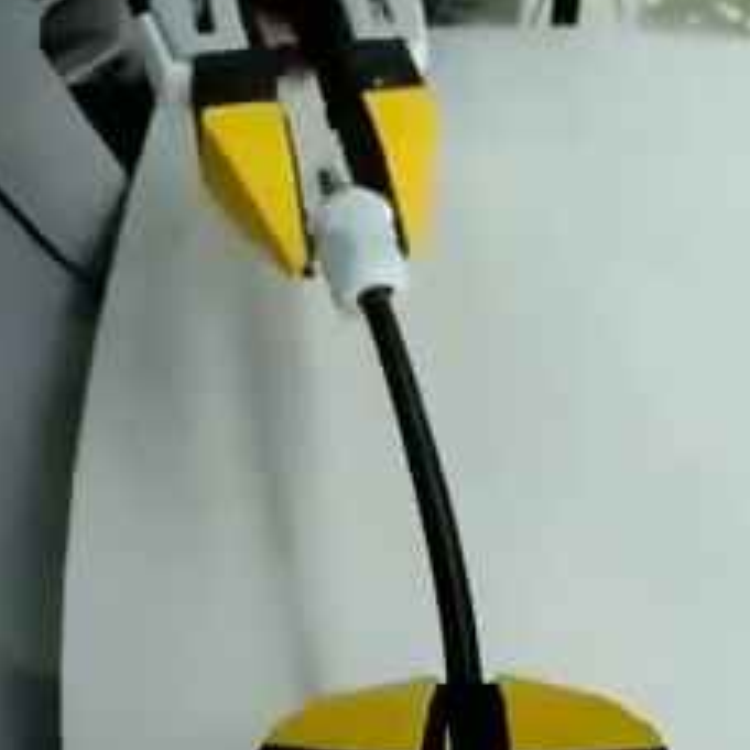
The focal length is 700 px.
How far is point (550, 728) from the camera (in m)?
0.084
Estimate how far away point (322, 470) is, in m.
0.249
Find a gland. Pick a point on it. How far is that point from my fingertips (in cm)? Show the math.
Where the fingertips would meet: pixel (457, 660), depth ≈ 12.5 cm
Gland: pixel (355, 259), depth ≈ 15.9 cm
Forward = object depth − fingertip depth = 15.9 − 12.5 = 3.4 cm
Right of the fingertips ≈ -2.3 cm
Down from the fingertips ≈ -8.0 cm
Distance = √(forward² + right² + down²) = √(3.4² + (-2.3)² + (-8.0)²) = 9.0 cm
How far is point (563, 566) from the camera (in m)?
0.223
